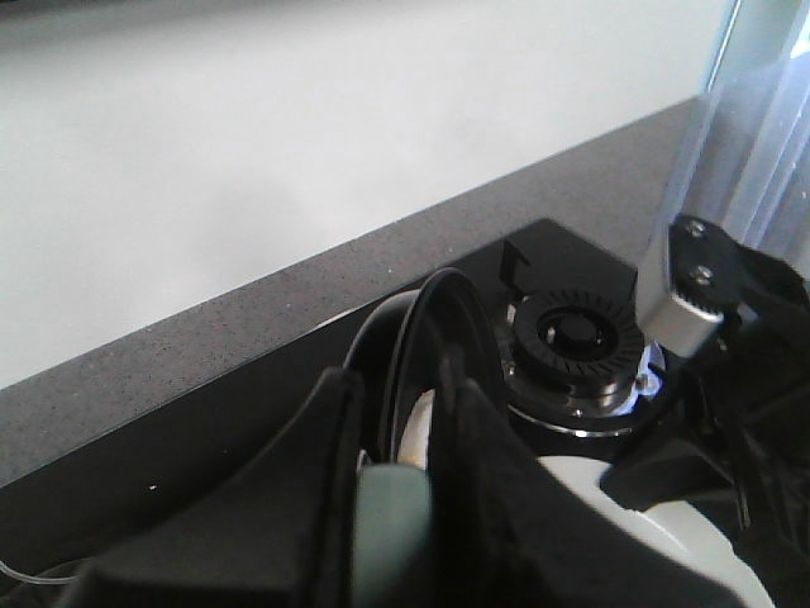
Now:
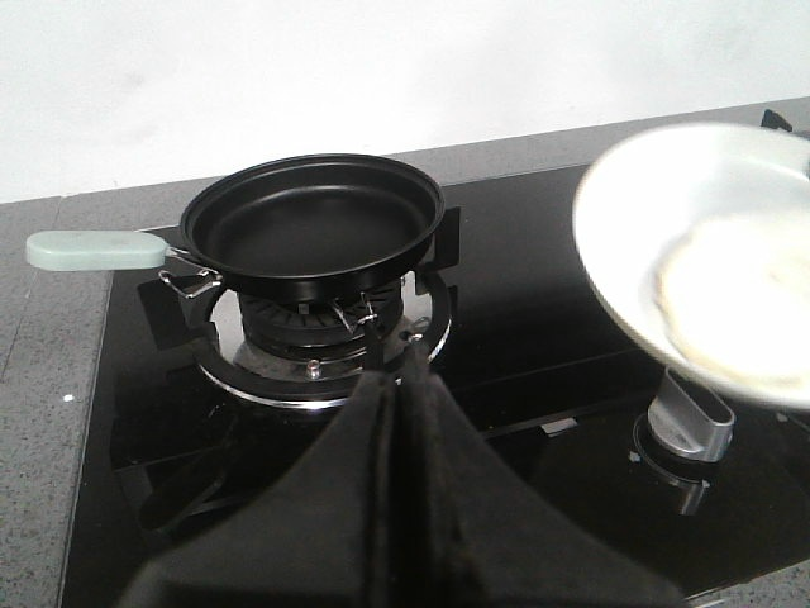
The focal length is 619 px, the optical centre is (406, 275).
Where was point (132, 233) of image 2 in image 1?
out of view
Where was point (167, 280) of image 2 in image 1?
out of view
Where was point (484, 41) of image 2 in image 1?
[207, 200]
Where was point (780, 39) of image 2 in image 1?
[507, 122]
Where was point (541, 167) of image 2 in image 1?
[302, 321]
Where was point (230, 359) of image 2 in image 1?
out of view
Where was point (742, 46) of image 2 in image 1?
[474, 136]
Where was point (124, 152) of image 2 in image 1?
out of view
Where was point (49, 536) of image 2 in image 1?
out of view
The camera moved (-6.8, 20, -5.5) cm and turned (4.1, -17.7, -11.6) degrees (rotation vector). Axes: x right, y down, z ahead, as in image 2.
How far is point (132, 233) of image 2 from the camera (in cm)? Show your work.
In image 1: out of view, so can't triangulate
Depth ≈ 33.8 cm
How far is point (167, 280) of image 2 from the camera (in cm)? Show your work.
In image 1: out of view, so can't triangulate
Depth ≈ 37.1 cm
